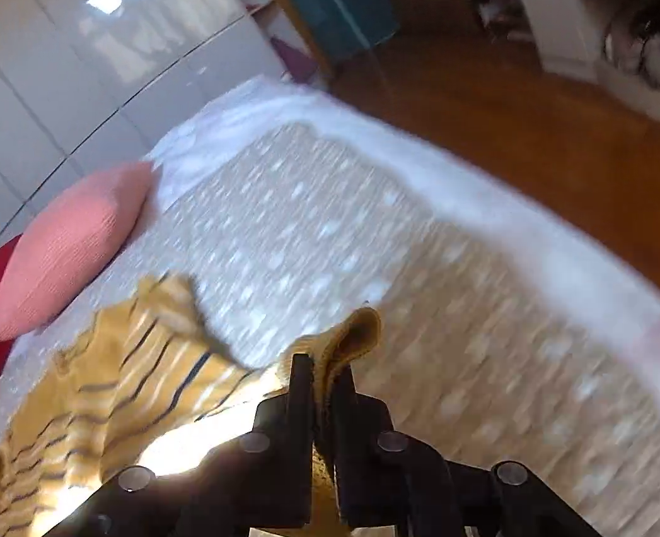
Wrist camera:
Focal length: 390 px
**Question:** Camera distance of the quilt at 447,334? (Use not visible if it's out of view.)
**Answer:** 21.0 cm

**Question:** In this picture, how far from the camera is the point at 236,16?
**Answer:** 170.2 cm

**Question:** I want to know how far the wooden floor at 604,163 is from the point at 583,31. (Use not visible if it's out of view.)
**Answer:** 53.2 cm

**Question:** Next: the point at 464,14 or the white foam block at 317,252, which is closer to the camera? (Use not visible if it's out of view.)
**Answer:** not visible

